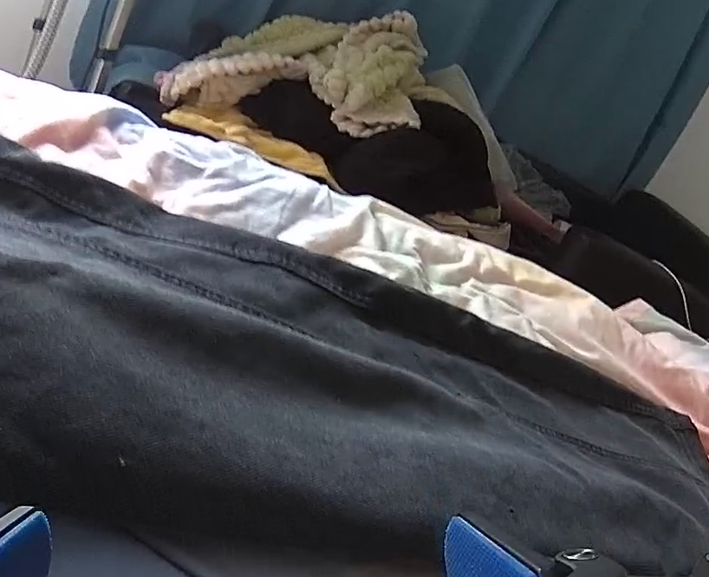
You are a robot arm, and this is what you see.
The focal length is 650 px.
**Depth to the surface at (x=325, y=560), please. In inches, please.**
9.5 inches.

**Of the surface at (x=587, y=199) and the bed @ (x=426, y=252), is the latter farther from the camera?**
No.

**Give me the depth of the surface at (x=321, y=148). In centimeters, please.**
124.9 centimeters.

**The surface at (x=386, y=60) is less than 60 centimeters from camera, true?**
No.

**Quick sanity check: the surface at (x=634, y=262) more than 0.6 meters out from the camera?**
Yes.

